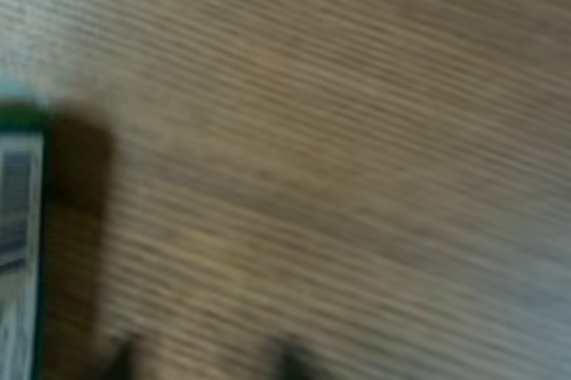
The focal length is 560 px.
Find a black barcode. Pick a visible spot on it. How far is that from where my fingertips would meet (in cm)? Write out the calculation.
Where the fingertips would meet: at (205, 359), depth: about 9.5 cm
Black barcode: at (13, 209), depth: about 10.4 cm
Forward = object depth - fingertip depth = 10.4 - 9.5 = 0.9 cm
Right of the fingertips: about -3.5 cm
Down from the fingertips: about -2.5 cm
Straight-line distance = sqrt(forward^2 + right^2 + down^2) = sqrt(0.9^2 + (-3.5)^2 + (-2.5)^2) = 4.4 cm
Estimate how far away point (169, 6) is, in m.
0.12
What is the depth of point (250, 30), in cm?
11.9
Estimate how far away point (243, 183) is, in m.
0.12
